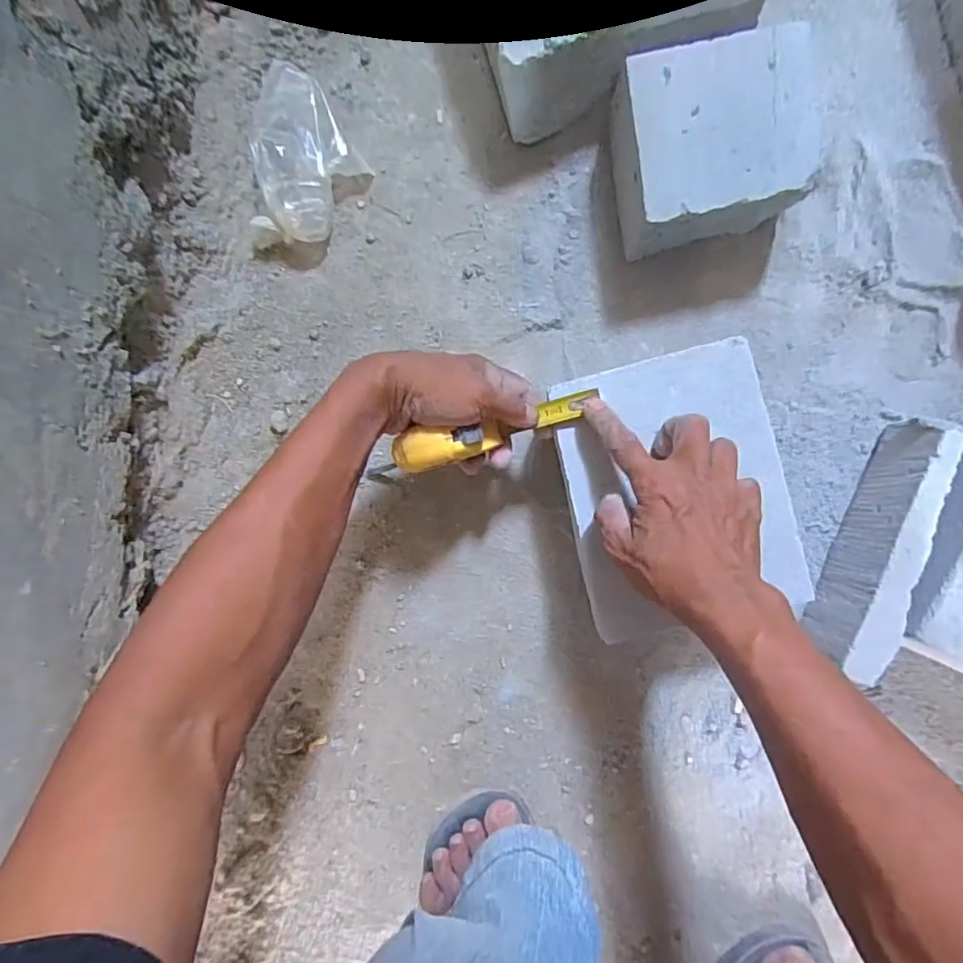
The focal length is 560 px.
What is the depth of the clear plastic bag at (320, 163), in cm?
48.2
